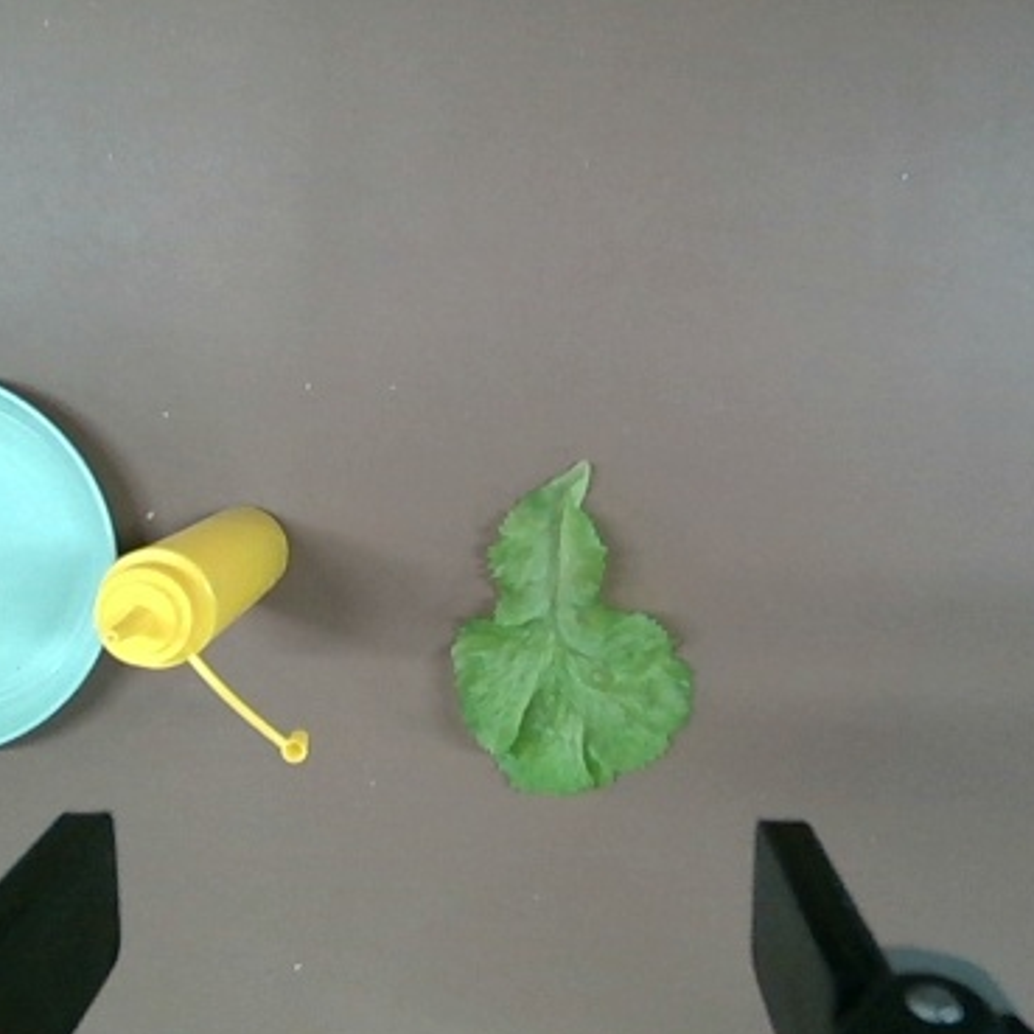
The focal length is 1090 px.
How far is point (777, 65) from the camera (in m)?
0.53
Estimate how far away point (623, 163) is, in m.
0.54
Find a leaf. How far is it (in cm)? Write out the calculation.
Position in the image: (573, 665)
Endpoints: (496, 532), (615, 773)
Apparent size = √((615 − 496)² + (773 − 532)²) = 269 px
Physical size ≈ 14.1 cm
Depth = focal length × physical size ÷ apparent size = 1090 × 14.1 ÷ 269 = 57.1 cm
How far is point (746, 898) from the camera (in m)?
0.57
